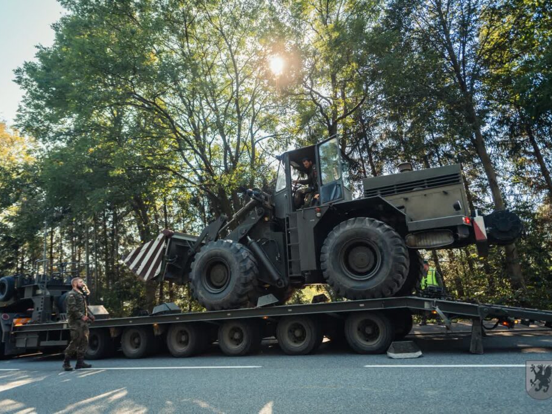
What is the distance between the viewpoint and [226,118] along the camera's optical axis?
17.9m

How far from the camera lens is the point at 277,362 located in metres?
7.14

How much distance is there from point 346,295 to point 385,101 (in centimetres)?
1175

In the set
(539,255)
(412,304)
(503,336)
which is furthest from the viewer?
(539,255)

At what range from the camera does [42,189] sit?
62.0 feet

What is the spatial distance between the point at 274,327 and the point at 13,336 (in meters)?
7.19

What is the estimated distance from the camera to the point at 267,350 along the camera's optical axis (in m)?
8.94

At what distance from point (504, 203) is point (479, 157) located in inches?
78.7

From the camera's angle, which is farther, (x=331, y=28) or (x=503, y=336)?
(x=331, y=28)

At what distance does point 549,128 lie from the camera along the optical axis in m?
16.2

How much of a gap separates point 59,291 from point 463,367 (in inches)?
405

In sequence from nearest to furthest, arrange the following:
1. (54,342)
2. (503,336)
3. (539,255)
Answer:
(503,336)
(54,342)
(539,255)

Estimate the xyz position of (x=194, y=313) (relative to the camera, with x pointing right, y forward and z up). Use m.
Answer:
(-1.62, 8.67, -2.09)

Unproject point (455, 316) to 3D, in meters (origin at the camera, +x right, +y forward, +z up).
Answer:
(2.71, 6.69, -1.65)

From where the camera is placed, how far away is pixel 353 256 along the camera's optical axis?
765cm

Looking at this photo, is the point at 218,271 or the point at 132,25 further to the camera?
the point at 132,25

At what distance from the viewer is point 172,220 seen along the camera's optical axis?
27.5 m

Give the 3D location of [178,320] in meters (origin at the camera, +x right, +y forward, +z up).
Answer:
(-1.97, 8.84, -2.29)

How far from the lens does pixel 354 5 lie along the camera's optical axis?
17709 millimetres

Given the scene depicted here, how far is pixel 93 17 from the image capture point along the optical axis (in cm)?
1683

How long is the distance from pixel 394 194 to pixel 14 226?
20256mm

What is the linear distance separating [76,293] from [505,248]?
44.9 ft
